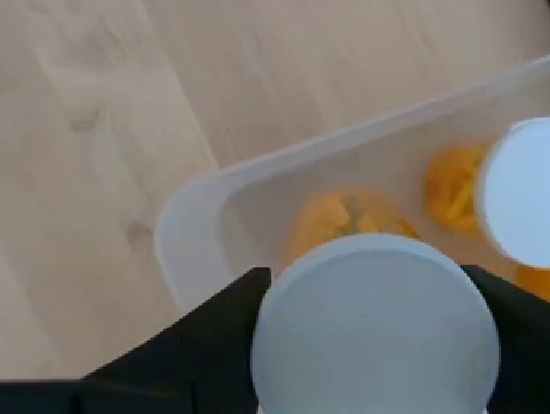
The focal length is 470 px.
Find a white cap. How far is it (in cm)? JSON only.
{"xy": [374, 363], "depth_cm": 8.2}
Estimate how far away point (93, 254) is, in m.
0.191
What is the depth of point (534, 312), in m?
0.078
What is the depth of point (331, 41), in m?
0.194
